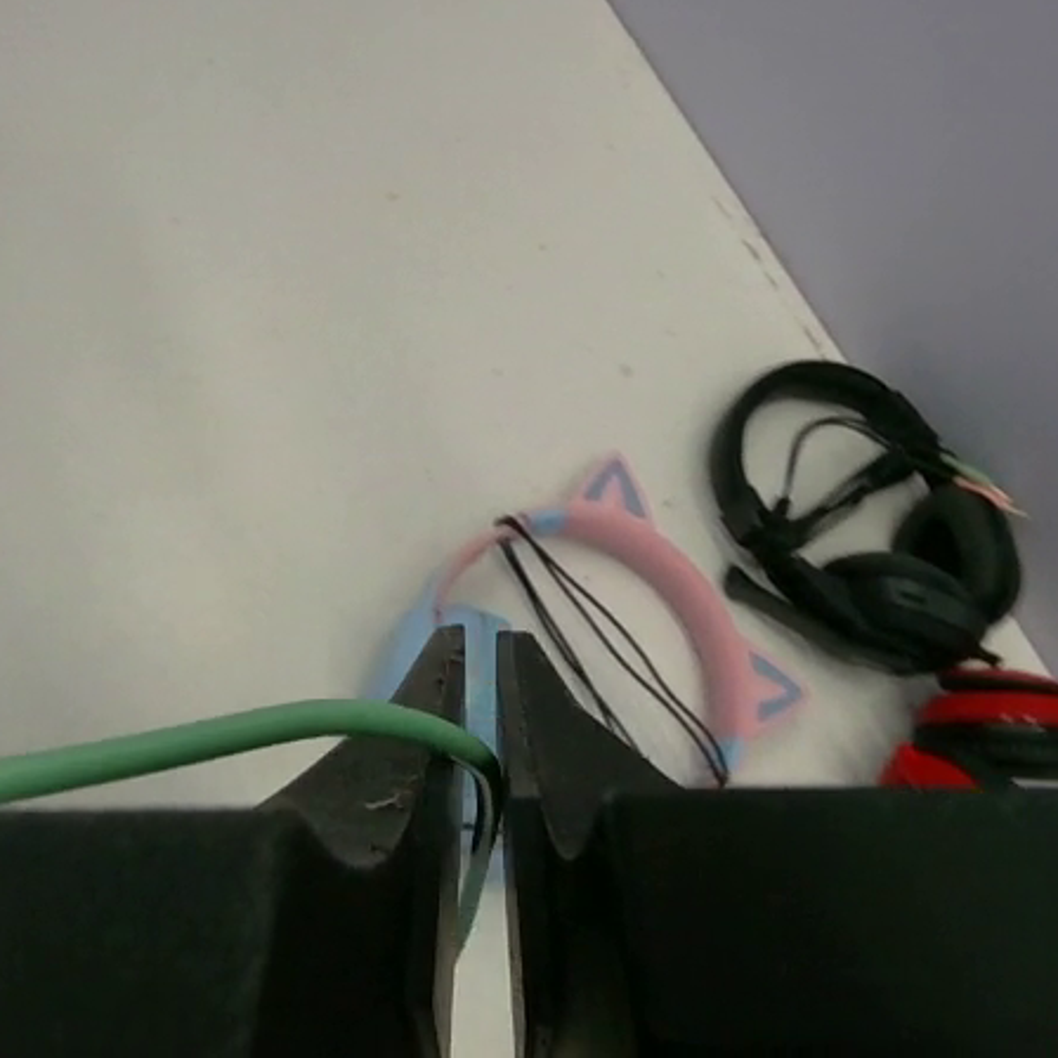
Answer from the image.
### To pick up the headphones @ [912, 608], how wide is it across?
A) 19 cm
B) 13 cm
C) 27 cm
A)

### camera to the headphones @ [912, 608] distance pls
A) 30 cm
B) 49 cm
B)

